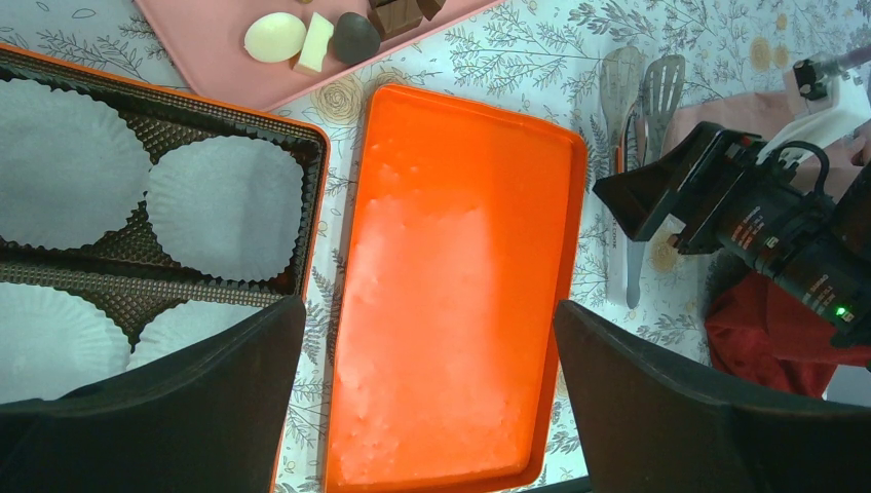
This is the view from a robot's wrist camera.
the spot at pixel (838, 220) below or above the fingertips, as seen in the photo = above
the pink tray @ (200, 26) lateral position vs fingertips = left 147 mm
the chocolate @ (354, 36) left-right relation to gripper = left
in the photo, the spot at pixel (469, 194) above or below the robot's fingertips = above
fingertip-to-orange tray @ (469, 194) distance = 230 mm
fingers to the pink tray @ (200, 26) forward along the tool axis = 203 mm
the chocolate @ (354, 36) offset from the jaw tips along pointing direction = 219 mm
